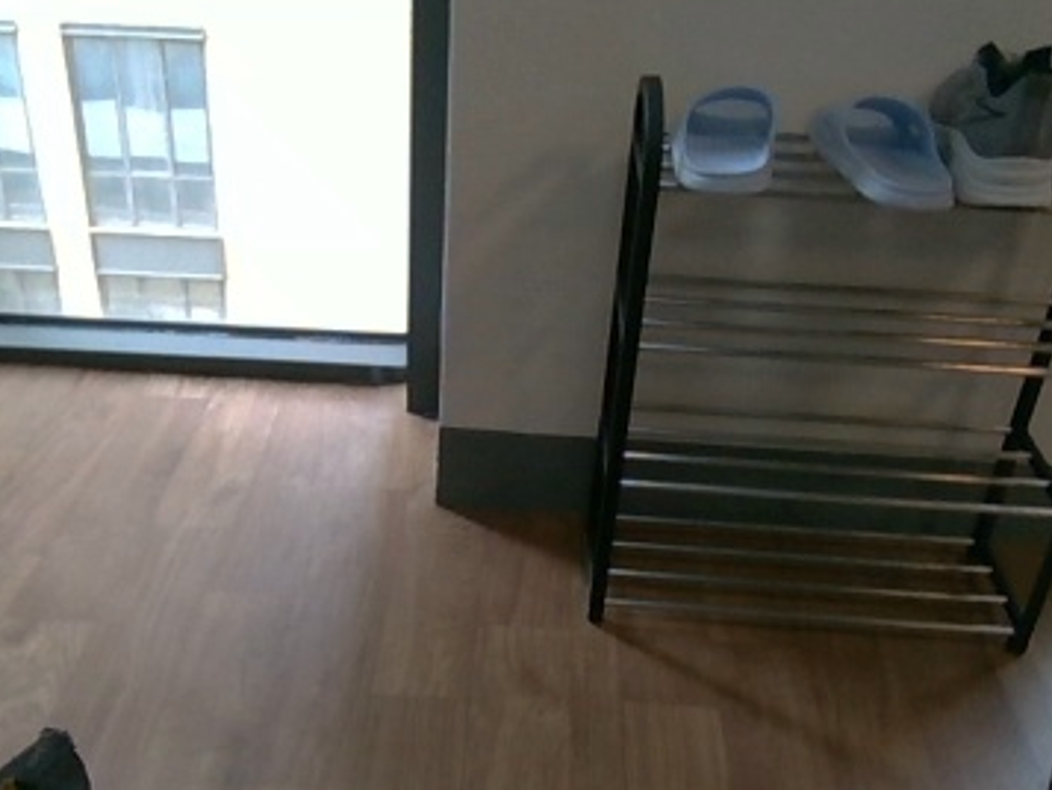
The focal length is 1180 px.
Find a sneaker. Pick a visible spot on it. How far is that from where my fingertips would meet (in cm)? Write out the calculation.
Where the fingertips would meet: at (553, 775), depth ≈ 10.2 cm
Sneaker: at (997, 110), depth ≈ 104.4 cm
Ahead = object depth - fingertip depth = 104.4 - 10.2 = 94.2 cm
Right of the fingertips ≈ 48.1 cm
Down from the fingertips ≈ -39.4 cm
Distance = √(ahead² + right² + down²) = √(94.2² + 48.1² + (-39.4)²) = 112.9 cm
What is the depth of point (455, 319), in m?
1.303
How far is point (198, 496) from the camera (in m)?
1.468
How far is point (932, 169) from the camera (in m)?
1.060
